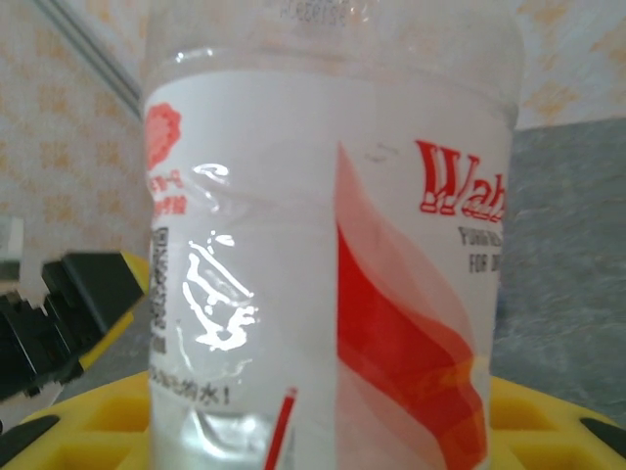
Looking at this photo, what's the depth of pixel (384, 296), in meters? around 0.055 meters
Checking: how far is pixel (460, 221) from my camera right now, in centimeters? around 6.1 centimeters
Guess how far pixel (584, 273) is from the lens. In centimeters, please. around 37.5 centimeters
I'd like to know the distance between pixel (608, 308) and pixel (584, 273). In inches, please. around 1.6 inches
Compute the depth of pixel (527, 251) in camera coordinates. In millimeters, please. around 414 millimeters
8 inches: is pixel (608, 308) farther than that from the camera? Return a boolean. true
